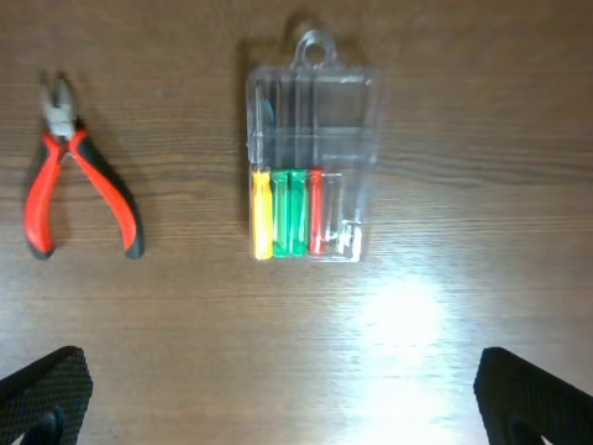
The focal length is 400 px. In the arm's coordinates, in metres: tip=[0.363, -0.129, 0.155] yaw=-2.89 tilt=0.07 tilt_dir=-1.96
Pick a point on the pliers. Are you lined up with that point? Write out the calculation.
Pliers: at (66, 141)
Spot straight below the gripper: (270, 188)
Gap right in the picture: about -0.117 m
Gap up in the picture: about 0.026 m
Picture right, in the arm's axes = (cos(yaw), sin(yaw)) = (cos(-2.89), sin(-2.89)) = (-0.969, -0.249)
Picture up, in the arm's axes = (-sin(yaw), cos(yaw)) = (0.249, -0.969)
Move = gap right * picture right + gap up * picture up = -0.117 * (-0.969, -0.249) + 0.026 * (0.249, -0.969) = (0.120, 0.004) m
Goal = tip + move = (0.363, -0.129) + (0.120, 0.004) = (0.483, -0.125) m
Distance to move = sqrt(0.120^2 + 0.004^2) = 0.120 m
Lined up (within 0.02 m)? 0.120 >= 0.02, so no
